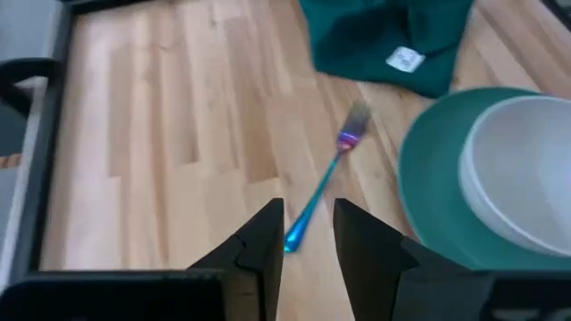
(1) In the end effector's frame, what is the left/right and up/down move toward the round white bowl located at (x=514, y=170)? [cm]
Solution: 23.0 to the right, 5.6 down
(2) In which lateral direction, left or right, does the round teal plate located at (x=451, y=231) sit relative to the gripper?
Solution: right
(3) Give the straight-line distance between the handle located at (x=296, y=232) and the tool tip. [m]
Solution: 0.211
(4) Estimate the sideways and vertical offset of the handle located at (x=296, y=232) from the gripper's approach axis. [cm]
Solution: 0.1 to the left, 12.2 down
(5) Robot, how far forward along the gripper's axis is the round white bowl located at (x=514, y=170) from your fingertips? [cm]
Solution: 18.7
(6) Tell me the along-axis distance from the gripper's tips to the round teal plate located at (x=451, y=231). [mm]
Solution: 163
